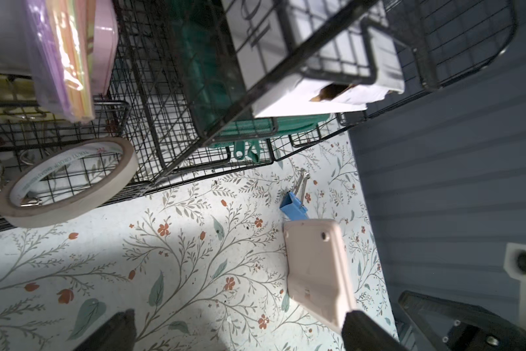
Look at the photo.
alignment move for the storage box at (259, 62)? Roughly is fine. Shift 12 mm right and 95 mm up.
How far must the end effector move forward until its tips are level with the storage box at (259, 62)? Roughly is fine. The storage box at (259, 62): 72 mm.
